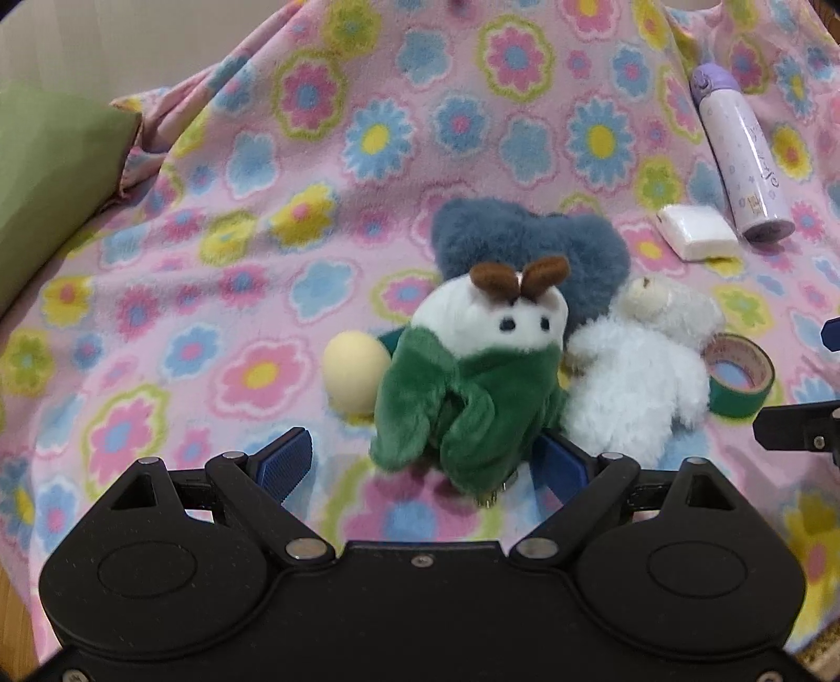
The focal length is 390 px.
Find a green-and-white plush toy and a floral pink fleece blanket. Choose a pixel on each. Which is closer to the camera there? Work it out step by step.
Green-and-white plush toy: pixel (473, 378), depth ~ 12.5 cm
Floral pink fleece blanket: pixel (210, 263), depth ~ 27.3 cm
Depths: 12.5 < 27.3
Closer to the camera: green-and-white plush toy
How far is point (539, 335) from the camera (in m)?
0.125
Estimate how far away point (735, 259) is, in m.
0.245
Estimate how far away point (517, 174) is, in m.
0.290
